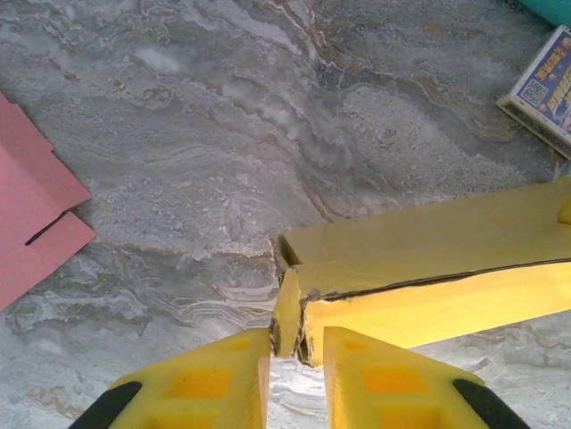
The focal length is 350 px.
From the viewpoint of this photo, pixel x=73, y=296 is 26 centimeters away.
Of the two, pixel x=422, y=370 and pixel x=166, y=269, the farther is pixel x=166, y=269.
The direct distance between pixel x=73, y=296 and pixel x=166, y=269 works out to 7 centimeters.
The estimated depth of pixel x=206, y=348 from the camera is 8 centimeters.
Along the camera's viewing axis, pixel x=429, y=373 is 6 centimeters out.
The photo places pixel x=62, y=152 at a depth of 25 centimeters.
